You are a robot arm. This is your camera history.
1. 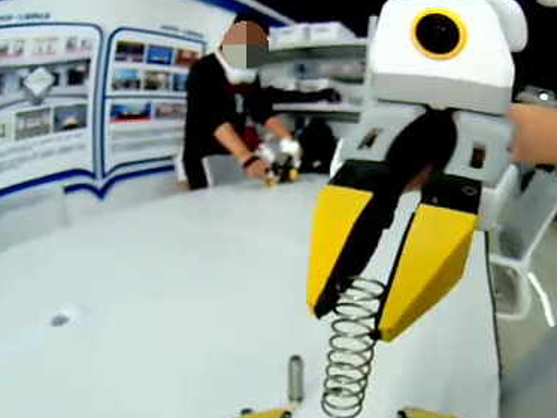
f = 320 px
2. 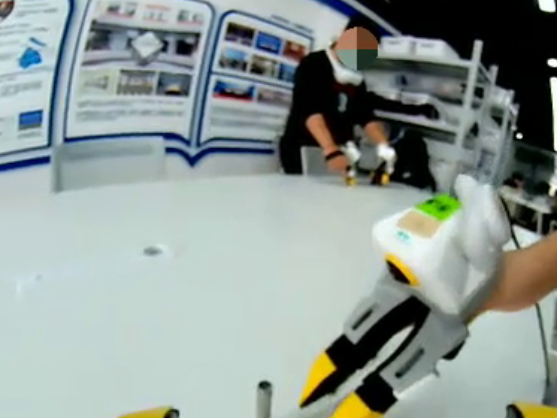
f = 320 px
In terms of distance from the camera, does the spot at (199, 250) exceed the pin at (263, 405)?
Yep
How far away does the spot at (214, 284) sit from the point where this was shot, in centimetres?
Depth: 44.6 cm.
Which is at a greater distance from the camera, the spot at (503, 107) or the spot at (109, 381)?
Farther: the spot at (503, 107)
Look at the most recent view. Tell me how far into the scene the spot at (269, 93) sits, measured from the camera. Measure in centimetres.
It's 259.9 cm away.
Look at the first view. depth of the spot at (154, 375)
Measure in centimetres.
About 31.3 cm.
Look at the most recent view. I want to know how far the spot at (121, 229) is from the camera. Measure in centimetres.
60.9 cm, roughly.
